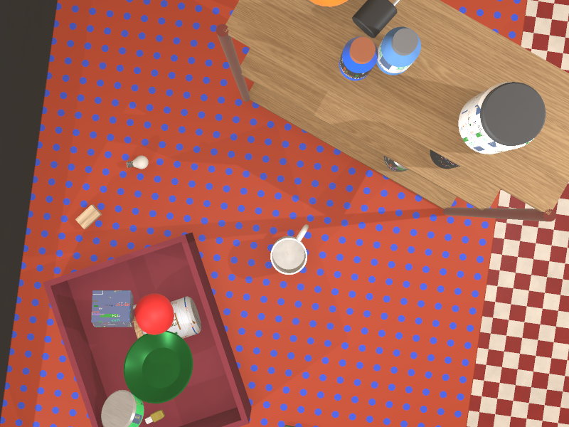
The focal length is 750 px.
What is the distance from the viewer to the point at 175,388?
4.937 ft

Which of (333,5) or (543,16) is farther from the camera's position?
(543,16)

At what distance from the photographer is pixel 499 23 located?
162.0cm

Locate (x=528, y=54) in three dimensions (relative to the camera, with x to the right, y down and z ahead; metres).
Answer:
(0.321, -0.210, 0.994)

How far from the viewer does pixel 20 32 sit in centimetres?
164.0

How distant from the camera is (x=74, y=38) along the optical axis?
1620 mm

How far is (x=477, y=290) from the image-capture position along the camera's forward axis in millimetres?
1627

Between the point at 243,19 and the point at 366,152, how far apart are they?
67.2cm

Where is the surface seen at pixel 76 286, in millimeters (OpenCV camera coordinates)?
(-448, 157, 1624)

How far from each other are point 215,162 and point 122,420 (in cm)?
56.2

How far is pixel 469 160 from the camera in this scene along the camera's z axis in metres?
0.996

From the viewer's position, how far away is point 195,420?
64.05 inches

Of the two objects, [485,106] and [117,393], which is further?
[117,393]

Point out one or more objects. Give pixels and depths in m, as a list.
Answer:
- bulb (138, 162): 1.595 m
- can (122, 410): 1.489 m

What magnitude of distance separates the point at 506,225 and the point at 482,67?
4.507 feet

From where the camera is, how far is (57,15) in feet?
5.314

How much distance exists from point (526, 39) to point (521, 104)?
1.525 meters

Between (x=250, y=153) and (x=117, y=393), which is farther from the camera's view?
(x=250, y=153)
